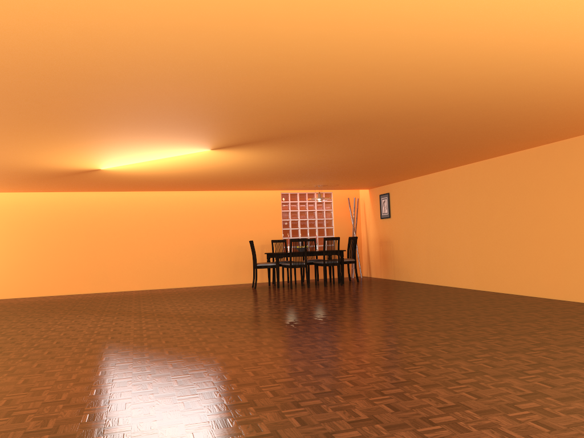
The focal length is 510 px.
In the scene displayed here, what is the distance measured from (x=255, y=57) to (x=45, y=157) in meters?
3.45

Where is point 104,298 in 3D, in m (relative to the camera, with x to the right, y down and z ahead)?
(-2.87, 1.21, 7.72)

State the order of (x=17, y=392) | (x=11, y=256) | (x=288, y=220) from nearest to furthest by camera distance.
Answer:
(x=17, y=392)
(x=11, y=256)
(x=288, y=220)

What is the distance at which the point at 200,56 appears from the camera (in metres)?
2.60

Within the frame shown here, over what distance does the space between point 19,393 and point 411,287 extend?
19.0 ft

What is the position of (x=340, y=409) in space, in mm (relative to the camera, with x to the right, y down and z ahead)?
(214, 835, 2220)

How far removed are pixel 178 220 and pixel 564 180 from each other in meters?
6.29

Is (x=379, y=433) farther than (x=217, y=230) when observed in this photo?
No

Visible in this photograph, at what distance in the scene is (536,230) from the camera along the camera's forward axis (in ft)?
19.0

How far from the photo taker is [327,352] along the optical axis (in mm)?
3352

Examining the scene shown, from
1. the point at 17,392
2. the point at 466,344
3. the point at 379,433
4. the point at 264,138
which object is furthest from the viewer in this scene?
the point at 264,138

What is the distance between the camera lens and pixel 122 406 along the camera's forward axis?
93.8 inches

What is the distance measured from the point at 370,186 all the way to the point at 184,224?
349 centimetres

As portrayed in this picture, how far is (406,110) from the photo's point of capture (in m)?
3.89

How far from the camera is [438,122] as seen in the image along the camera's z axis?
432 centimetres

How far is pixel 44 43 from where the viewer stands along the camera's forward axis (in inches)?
92.9

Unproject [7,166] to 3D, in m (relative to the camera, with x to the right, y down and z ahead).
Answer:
(-3.20, -0.59, 5.67)

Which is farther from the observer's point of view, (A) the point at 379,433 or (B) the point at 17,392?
(B) the point at 17,392

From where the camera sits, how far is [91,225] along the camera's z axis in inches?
346

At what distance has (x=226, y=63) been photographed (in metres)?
2.71

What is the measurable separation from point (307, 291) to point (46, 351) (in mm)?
4356

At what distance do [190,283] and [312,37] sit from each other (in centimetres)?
737

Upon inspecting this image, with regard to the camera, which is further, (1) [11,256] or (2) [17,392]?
(1) [11,256]
